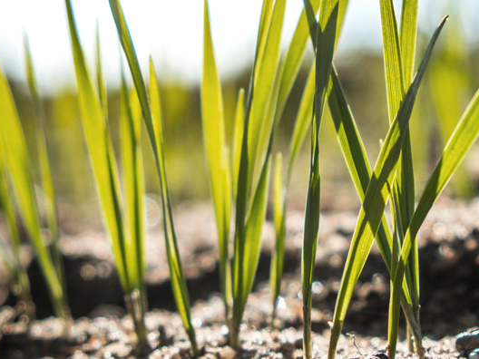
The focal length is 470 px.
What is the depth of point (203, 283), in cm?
22.9
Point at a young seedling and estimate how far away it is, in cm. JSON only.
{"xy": [44, 169], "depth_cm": 15.9}
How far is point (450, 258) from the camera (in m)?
0.17
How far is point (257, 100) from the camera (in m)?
0.12
